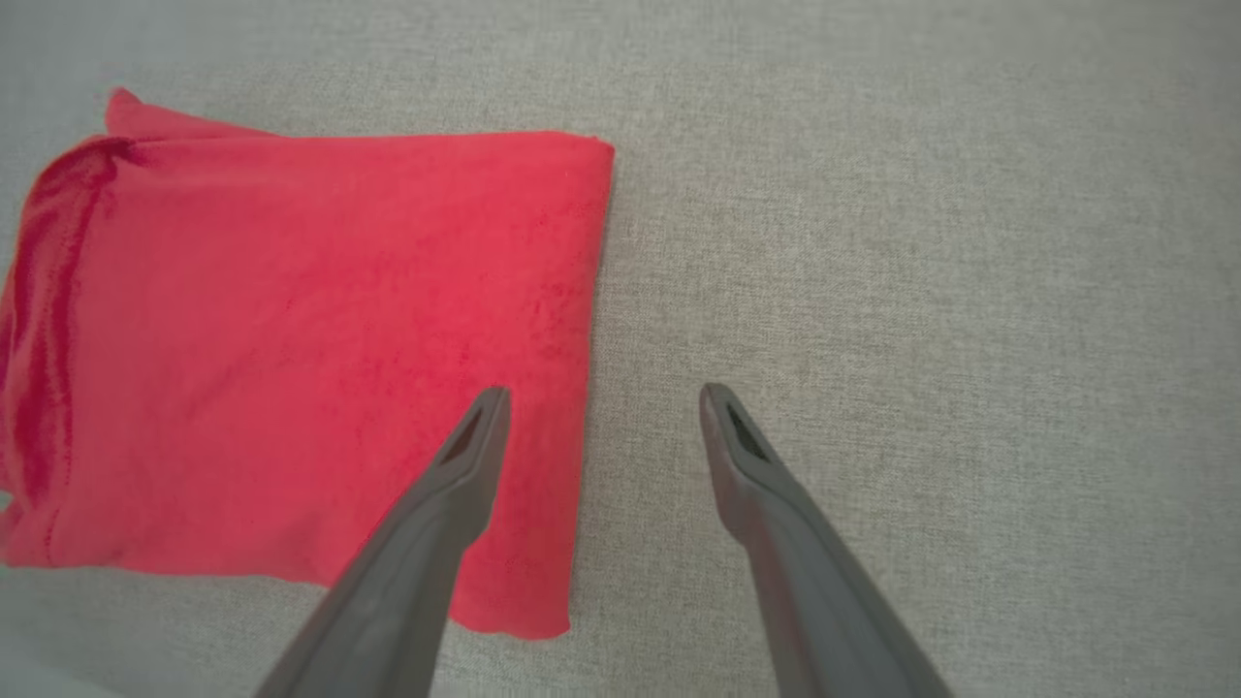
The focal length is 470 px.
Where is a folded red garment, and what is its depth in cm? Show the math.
Position in the image: (311, 350)
Endpoints: (273, 576), (316, 138)
Apparent span = √((316 − 273)² + (576 − 138)²) = 440 px
Real span ≈ 15.8 cm
Depth = focal length × real span ÷ apparent span = 470 × 15.8 ÷ 440 = 16.9 cm
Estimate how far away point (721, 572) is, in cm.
15.5
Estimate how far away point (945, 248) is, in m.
0.17
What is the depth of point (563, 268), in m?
0.16
